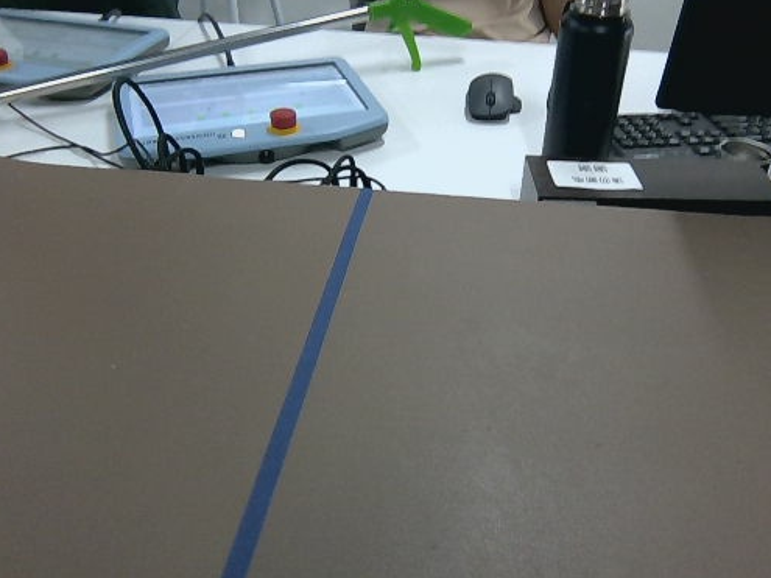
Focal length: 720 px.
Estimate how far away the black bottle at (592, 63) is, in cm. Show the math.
True span ≈ 6.6 cm
Opposite edges: (555, 57), (624, 68)
Span in pixels = √((624 − 555)² + (68 − 57)²) = 70 px
Depth = focal length × true span / span in pixels = 720 × 6.6 / 70 = 67.9 cm
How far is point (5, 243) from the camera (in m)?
0.476
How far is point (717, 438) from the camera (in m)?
0.364
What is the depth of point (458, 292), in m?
0.454
